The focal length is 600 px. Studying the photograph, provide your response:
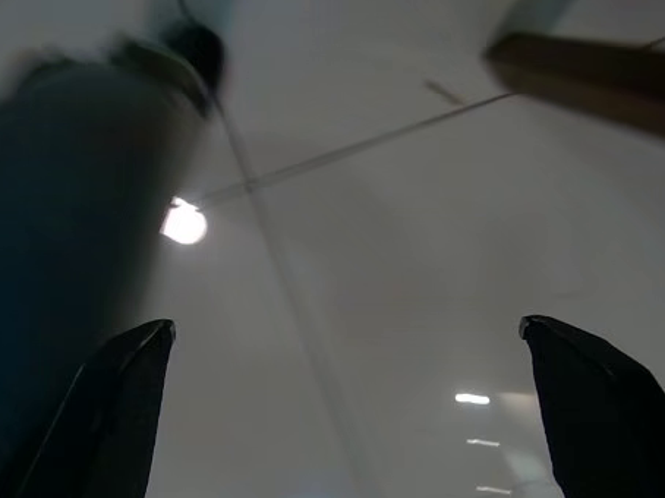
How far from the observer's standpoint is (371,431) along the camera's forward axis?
2.651 feet

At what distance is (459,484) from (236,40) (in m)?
0.676

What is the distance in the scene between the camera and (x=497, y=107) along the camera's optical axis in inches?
25.69

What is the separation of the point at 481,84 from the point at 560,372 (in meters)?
0.581

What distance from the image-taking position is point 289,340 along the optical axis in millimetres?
728

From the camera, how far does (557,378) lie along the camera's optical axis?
10.5cm

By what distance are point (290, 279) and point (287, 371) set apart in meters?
0.132

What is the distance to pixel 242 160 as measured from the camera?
63.1cm

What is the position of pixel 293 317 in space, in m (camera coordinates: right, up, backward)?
(-0.048, -0.082, -0.716)

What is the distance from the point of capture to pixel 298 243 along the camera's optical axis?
67.8cm

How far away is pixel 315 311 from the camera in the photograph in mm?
717

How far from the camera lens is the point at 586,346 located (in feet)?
0.320

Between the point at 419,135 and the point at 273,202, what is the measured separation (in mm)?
176

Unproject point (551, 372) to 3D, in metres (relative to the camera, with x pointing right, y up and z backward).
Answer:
(0.039, -0.022, -0.107)

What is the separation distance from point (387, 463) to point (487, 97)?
1.664 ft

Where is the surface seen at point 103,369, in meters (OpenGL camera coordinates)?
(-0.033, -0.018, -0.084)

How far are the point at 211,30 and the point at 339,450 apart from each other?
561 mm

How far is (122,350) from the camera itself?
0.291 ft
